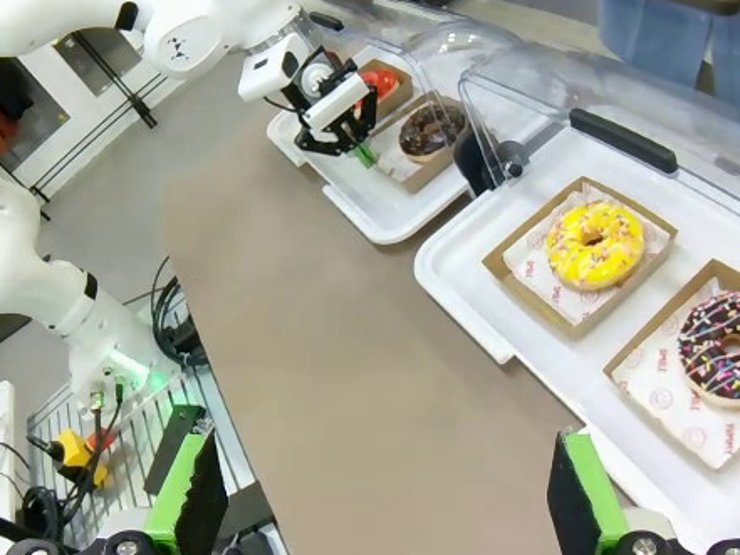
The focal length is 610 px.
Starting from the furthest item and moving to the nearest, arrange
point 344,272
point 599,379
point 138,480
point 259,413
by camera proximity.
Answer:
point 138,480, point 344,272, point 259,413, point 599,379

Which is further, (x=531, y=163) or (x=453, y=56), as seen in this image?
(x=531, y=163)

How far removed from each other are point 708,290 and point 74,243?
10.912 feet

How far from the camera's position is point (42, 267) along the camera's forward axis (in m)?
0.850

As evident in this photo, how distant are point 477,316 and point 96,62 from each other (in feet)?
12.595

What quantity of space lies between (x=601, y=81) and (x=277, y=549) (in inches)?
24.21

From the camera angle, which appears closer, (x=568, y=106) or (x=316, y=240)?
(x=568, y=106)

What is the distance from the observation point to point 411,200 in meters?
0.727

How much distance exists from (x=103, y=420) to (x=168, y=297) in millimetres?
258

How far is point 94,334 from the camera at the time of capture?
0.930 metres

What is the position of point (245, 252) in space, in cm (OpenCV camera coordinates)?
(-17.3, -3.5, 84.1)

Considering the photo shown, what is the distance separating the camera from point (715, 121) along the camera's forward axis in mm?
370

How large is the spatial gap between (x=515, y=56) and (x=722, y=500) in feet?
1.346

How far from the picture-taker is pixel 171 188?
3.556 feet

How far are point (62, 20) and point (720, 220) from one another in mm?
724

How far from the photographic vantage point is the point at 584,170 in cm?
62.3

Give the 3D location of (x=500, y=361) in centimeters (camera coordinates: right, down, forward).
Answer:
(11.3, 7.2, 51.6)

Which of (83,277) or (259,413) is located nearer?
(259,413)

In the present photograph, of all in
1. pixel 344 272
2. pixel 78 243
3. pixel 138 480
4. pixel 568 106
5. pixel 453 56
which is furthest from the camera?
pixel 78 243

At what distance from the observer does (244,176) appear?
975 mm

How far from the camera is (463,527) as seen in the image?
0.465 meters

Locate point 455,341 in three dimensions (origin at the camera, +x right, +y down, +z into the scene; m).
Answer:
(0.083, 0.062, 0.584)

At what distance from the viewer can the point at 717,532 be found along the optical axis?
0.348 m
